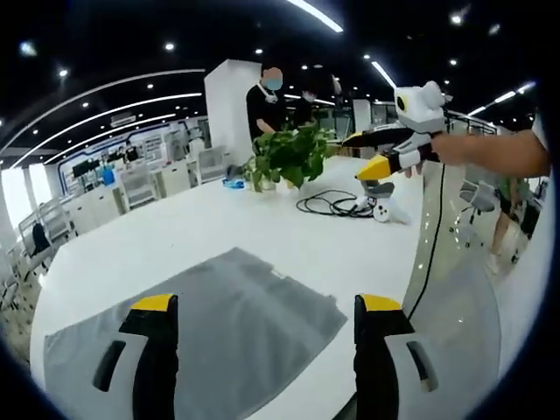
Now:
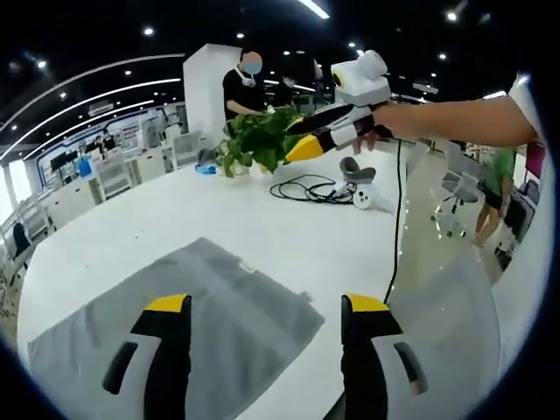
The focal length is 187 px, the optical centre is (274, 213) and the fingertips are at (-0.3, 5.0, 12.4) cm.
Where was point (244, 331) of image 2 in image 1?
[277, 329]
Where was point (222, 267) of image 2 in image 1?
[256, 273]
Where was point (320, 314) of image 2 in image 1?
[343, 314]
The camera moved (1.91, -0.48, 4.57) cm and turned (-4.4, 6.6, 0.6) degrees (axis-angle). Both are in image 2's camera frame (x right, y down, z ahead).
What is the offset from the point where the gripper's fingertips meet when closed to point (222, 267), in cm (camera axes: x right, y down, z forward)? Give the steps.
Same point in image 1: (256, 273)
Lens distortion: too large to triangulate
Estimated depth ≈ 35.7 cm
Right of the camera ≈ -10.4 cm
Down from the camera ≈ 10.8 cm
From the fingertips = (right, down, depth) - fingertips = (-10.4, 10.8, 35.7) - (-0.3, 5.0, 12.4) = (-10.1, 5.8, 23.3) cm
Would closing now pinch that exact spot? no
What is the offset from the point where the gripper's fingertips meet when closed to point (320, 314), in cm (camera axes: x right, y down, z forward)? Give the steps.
Same point in image 1: (343, 314)
Lens distortion: too large to triangulate
Estimated depth ≈ 25.8 cm
Right of the camera ≈ 7.3 cm
Down from the camera ≈ 16.0 cm
From the fingertips = (right, down, depth) - fingertips = (7.3, 16.0, 25.8) - (-0.3, 5.0, 12.4) = (7.6, 11.0, 13.4) cm
Would closing now pinch that exact spot? no
